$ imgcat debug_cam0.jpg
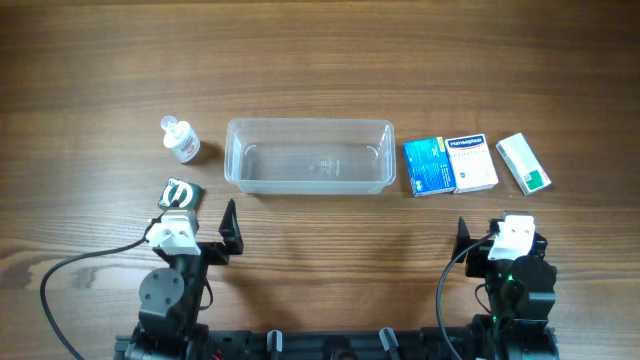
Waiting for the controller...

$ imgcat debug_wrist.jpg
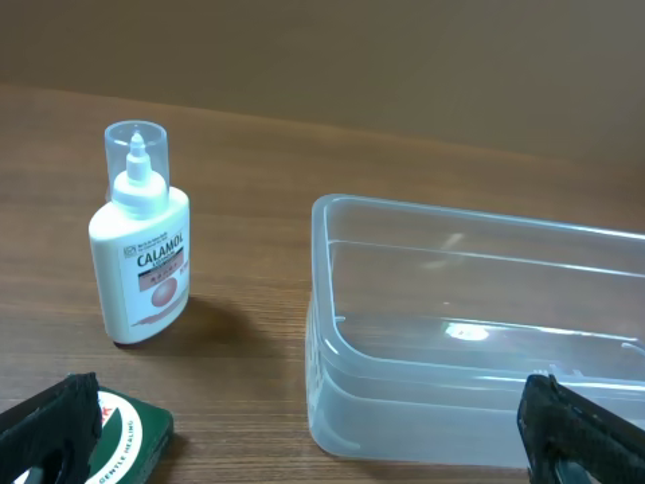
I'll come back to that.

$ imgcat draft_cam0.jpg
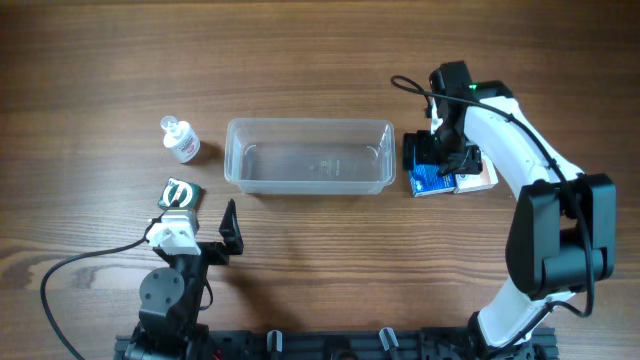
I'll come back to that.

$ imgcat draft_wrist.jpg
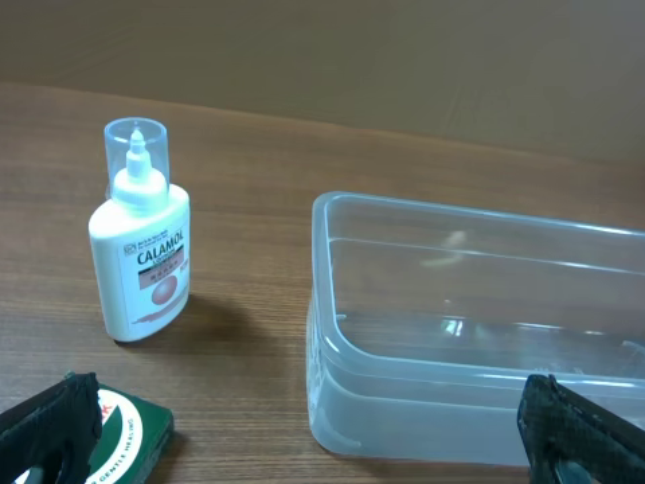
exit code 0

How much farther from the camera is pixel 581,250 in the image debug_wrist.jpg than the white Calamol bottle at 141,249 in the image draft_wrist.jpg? 5.5 centimetres
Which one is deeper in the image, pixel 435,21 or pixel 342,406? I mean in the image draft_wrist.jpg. pixel 435,21
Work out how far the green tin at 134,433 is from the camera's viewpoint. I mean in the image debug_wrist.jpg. 20.9 centimetres
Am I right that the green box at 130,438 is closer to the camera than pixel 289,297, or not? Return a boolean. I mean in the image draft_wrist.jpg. true
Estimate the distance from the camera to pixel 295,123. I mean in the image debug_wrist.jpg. 58.7 centimetres
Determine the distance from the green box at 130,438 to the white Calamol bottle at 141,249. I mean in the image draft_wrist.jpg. 9.4 centimetres
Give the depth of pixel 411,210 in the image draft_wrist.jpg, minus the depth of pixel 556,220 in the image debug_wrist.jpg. -24.0 centimetres
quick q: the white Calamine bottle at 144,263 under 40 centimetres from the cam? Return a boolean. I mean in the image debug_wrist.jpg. true
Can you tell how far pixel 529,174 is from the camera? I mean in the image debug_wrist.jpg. 59.3 centimetres
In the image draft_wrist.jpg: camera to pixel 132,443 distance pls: 20.4 centimetres
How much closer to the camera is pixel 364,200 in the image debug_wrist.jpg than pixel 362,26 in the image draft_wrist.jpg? 26.4 centimetres
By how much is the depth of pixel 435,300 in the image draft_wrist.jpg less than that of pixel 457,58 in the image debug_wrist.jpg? 23.5 centimetres
